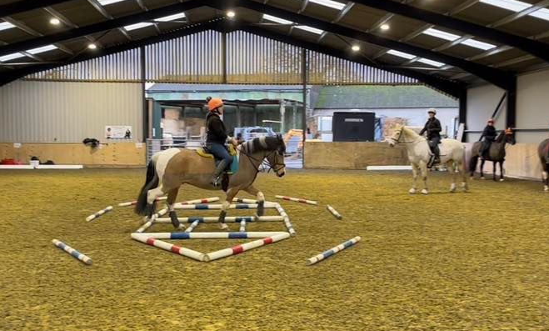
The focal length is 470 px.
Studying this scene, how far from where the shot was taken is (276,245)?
561 centimetres

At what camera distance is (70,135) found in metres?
22.1

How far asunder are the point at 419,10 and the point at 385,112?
73.2 ft

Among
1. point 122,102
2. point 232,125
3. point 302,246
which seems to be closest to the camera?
point 302,246

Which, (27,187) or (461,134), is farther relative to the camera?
(461,134)

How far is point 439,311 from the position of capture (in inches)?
138

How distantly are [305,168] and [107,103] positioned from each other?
9.89m

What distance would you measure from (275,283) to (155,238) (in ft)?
6.72

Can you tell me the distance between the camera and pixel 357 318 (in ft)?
10.8

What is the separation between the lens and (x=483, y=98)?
2157 centimetres

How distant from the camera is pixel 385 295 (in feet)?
12.6

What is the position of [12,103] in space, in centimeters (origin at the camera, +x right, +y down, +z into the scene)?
(-1238, -292, 2172)

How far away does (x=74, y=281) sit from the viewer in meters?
4.02

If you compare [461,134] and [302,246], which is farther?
[461,134]

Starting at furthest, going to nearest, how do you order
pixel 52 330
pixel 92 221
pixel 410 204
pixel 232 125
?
pixel 232 125
pixel 410 204
pixel 92 221
pixel 52 330

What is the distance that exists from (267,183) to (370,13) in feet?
22.2

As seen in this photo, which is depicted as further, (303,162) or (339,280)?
(303,162)

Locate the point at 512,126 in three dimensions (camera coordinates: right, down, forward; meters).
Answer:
(9.05, -1.47, 18.93)

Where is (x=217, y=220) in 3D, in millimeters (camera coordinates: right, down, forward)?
(-812, 775, 6605)

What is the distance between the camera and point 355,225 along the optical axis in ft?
23.4

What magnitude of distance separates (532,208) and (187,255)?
750 cm

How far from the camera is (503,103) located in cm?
1987

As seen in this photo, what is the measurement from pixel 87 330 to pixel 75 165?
20196 millimetres
